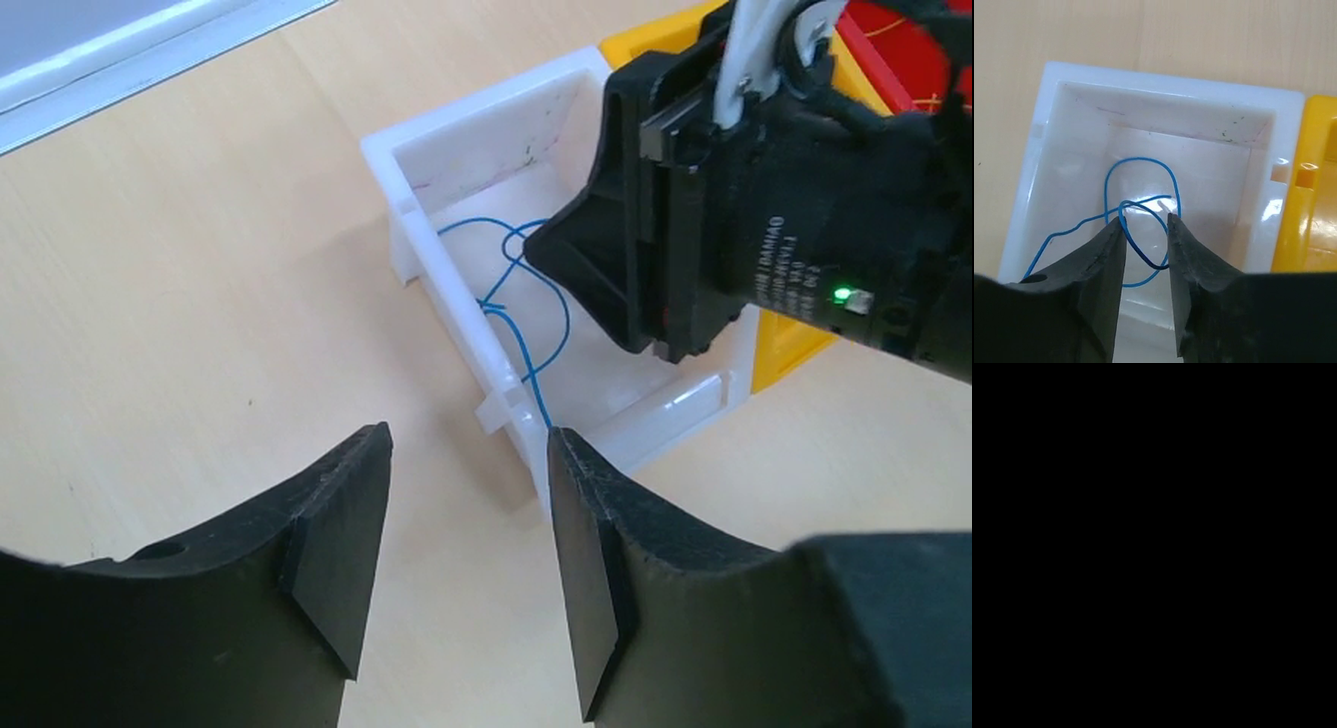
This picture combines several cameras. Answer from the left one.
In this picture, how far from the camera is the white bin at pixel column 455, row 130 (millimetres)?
Approximately 249 millimetres
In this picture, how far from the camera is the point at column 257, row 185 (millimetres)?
Approximately 309 millimetres
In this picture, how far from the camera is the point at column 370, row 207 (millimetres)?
Approximately 314 millimetres
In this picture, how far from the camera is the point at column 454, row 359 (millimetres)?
Approximately 304 millimetres
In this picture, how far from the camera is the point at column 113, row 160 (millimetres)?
Approximately 301 millimetres
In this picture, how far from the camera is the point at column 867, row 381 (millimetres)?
Approximately 336 millimetres
